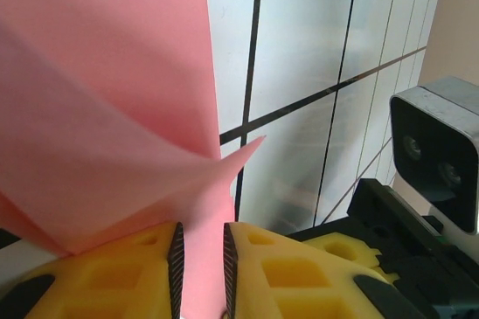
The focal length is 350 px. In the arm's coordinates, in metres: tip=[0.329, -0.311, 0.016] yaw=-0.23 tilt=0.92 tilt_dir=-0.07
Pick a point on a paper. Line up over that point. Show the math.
Paper: at (94, 31)
Where the gripper would land: (184, 227)
Gap right in the picture: about -0.021 m
Gap up in the picture: about 0.057 m
Picture right, in the arm's axes = (cos(yaw), sin(yaw)) = (cos(-0.23), sin(-0.23)) = (0.974, -0.228)
Picture up, in the arm's axes = (-sin(yaw), cos(yaw)) = (0.228, 0.974)
Move = gap right * picture right + gap up * picture up = -0.021 * (0.974, -0.228) + 0.057 * (0.228, 0.974) = (-0.007, 0.060) m
Target = tip + move = (0.329, -0.311) + (-0.007, 0.060) = (0.322, -0.251) m
Length of the move = sqrt((-0.007)^2 + 0.060^2) = 0.060 m
Lined up before the move (within 0.02 m)? 0.060 >= 0.02, so no
